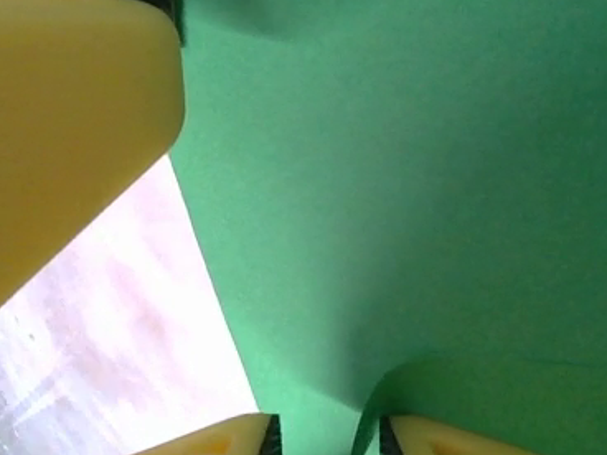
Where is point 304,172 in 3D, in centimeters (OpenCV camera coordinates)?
(0.0, -0.7, 8.5)

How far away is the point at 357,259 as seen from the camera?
0.085m

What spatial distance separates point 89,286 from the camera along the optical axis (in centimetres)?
15.9

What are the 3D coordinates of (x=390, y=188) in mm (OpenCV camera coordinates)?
(10, -5, 75)

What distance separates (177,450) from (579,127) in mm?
58

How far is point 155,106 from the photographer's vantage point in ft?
0.241

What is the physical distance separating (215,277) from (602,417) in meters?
0.067

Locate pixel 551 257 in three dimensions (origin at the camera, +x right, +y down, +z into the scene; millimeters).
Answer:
(25, 3, 64)

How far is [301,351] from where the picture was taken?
10.4cm

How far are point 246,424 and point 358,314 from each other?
21mm

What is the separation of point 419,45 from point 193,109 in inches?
1.71

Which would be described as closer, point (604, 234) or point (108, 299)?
point (604, 234)

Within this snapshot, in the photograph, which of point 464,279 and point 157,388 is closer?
point 464,279

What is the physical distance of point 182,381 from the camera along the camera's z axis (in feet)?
0.465

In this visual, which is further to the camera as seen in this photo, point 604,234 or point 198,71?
point 198,71

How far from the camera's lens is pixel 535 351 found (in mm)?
71

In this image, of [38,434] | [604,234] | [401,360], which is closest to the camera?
[604,234]

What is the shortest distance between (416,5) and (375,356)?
0.048 metres

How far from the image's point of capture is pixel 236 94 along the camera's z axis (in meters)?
0.089

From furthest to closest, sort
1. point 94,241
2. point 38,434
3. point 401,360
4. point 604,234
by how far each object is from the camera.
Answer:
point 38,434, point 94,241, point 401,360, point 604,234

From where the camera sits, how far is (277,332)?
0.107 m

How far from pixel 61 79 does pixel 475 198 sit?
4.2 cm

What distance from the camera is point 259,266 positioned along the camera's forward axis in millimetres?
102
